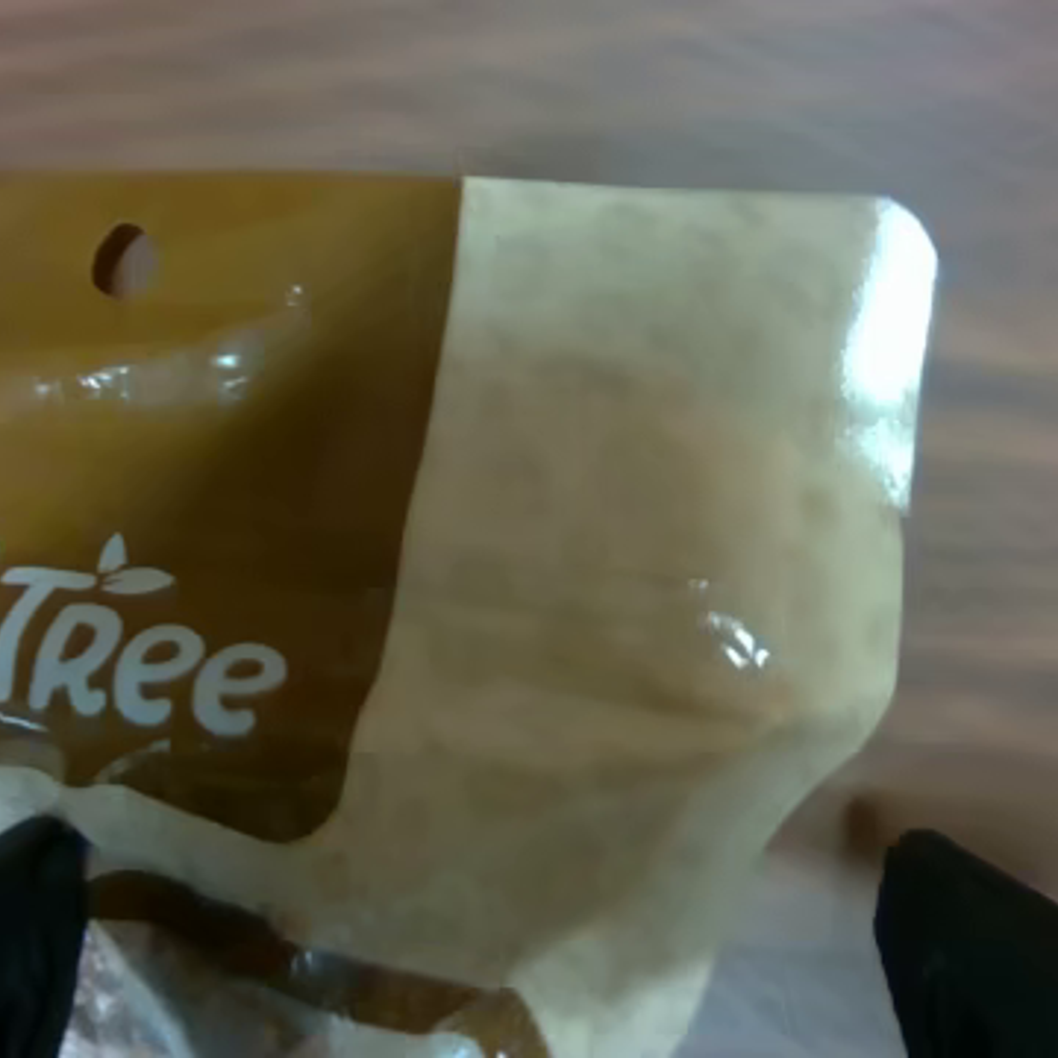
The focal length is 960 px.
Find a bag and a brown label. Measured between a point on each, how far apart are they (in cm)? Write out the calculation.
Bag: at (274, 518), depth: about 10.7 cm
Brown label: at (51, 568), depth: about 10.9 cm
Offset in the image plane: about 2.7 cm
Depth offset = 10.9 - 10.7 = 0.2 cm
Total distance = sqrt(offset in the image plane^2 + depth offset^2) = sqrt(2.7^2 + 0.2^2) = 2.7 cm
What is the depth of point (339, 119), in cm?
10.2
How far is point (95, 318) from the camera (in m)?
0.107
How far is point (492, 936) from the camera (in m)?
0.104
